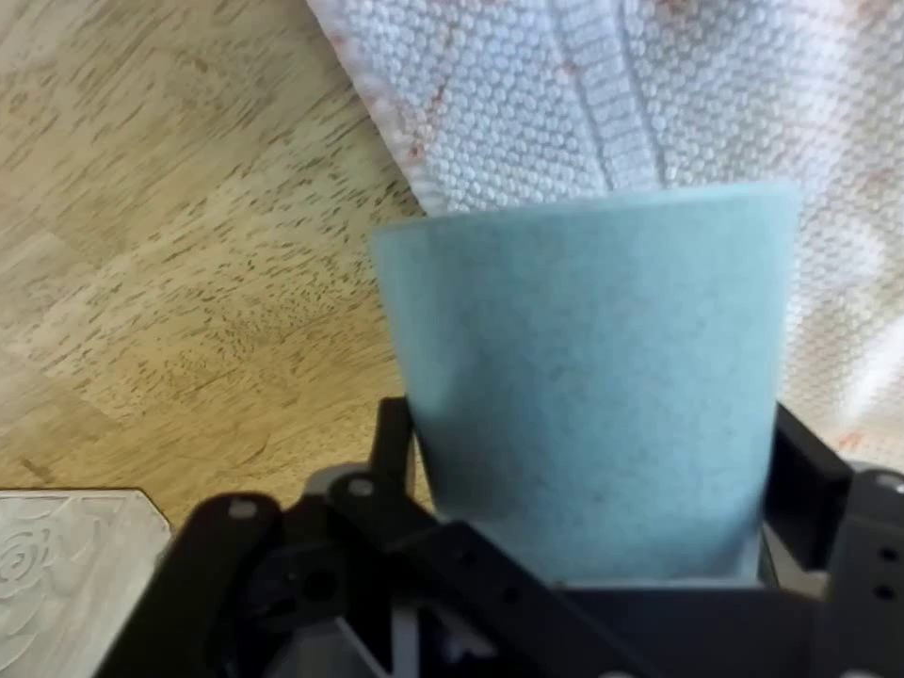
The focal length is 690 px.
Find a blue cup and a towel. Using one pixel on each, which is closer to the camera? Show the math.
Blue cup: pixel (583, 312), depth ≈ 11.2 cm
Towel: pixel (545, 100), depth ≈ 20.5 cm
Depths: 11.2 < 20.5
Closer to the camera: blue cup
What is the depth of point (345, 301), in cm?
27.6
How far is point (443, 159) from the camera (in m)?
0.222
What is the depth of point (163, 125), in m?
0.227
